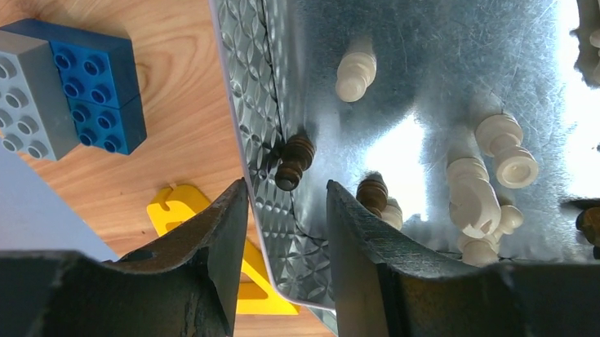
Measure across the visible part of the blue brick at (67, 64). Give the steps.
Real size ≈ 3.1 cm
Edges: (63, 86), (76, 28)
Size in pixels = sqrt((76 - 63)^2 + (86 - 28)^2) = 59 px
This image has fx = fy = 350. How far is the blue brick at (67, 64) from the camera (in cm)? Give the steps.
Distance = focal length * real size / size in pixels = 350 * 3.1 / 59 = 18.4 cm
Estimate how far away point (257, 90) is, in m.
0.146
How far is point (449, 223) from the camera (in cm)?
18.2
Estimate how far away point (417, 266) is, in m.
0.064
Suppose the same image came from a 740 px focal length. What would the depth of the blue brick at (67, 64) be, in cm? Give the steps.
Distance = focal length * real size / size in pixels = 740 * 3.1 / 59 = 38.9 cm
